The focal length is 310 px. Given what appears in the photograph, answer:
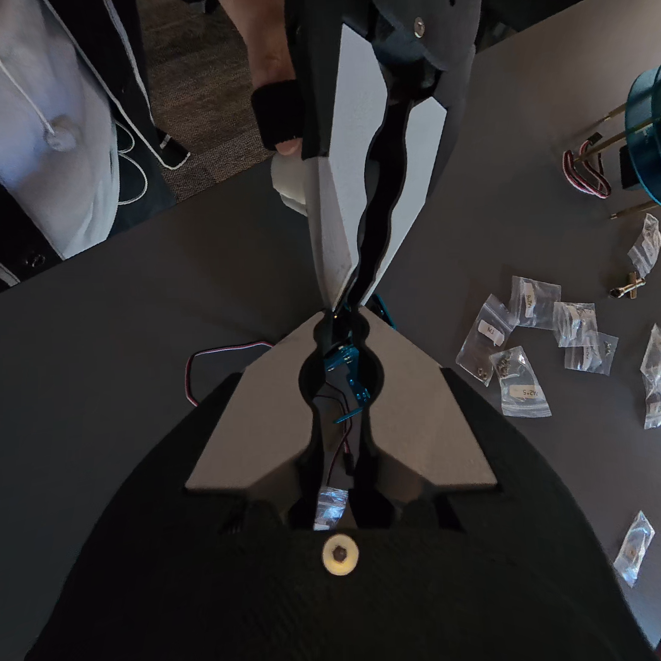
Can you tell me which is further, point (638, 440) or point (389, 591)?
point (638, 440)

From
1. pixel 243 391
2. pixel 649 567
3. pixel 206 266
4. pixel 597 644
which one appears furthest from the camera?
pixel 649 567

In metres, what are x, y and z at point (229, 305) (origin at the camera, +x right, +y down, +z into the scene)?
(-0.060, -0.014, 0.190)

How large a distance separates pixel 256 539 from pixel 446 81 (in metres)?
0.183

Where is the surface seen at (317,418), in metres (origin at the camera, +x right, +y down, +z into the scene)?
(-0.003, 0.023, 0.080)

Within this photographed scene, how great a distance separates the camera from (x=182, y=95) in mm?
1189

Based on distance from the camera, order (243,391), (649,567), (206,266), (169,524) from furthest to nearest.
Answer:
1. (649,567)
2. (206,266)
3. (243,391)
4. (169,524)

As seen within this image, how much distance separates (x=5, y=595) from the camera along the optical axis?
0.152m

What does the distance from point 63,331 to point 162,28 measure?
1.560 m

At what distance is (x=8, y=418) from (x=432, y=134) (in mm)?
241

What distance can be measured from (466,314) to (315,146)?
0.591ft

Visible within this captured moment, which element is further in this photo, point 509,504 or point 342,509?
point 342,509

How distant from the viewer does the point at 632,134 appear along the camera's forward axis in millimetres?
243

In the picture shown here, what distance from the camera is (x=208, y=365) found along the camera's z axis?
18.5 cm

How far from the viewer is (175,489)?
0.212 ft

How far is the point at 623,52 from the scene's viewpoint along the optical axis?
32.1 cm

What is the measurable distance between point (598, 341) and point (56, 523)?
42.2cm

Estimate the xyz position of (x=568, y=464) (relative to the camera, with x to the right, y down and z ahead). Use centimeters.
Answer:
(21.7, 12.3, 27.0)

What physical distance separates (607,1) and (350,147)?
43.3cm

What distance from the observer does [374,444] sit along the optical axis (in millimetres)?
72

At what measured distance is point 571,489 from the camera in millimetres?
270

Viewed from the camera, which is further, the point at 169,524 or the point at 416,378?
the point at 416,378

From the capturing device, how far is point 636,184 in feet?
0.898
